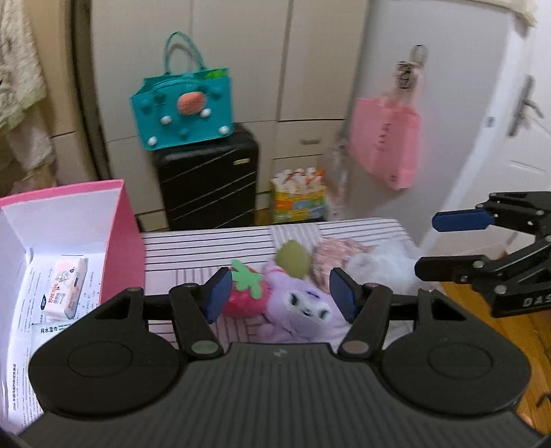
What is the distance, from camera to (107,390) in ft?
0.120

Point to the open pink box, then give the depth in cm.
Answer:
(117, 220), 19.5 cm

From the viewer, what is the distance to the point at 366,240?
36.1 centimetres

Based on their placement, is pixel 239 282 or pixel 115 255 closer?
pixel 115 255

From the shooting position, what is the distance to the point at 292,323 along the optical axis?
0.218 meters

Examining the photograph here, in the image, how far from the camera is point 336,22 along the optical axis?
789 mm

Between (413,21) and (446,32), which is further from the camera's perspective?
(413,21)

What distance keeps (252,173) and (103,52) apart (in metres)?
0.696

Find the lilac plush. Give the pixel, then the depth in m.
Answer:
[299,303], 0.232 m

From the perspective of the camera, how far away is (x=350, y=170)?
1.155 metres

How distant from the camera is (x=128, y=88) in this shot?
0.694m

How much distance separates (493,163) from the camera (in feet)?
1.950

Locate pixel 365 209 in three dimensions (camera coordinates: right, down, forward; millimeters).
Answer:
(389, -14, 1096)

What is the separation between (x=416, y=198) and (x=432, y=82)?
1.311ft

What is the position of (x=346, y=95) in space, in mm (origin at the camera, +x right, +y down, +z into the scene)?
(306, -524, 1046)

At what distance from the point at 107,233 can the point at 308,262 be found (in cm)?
23.9

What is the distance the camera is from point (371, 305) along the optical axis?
8.4 cm

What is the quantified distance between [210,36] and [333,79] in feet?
1.772

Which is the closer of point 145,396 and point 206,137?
point 145,396
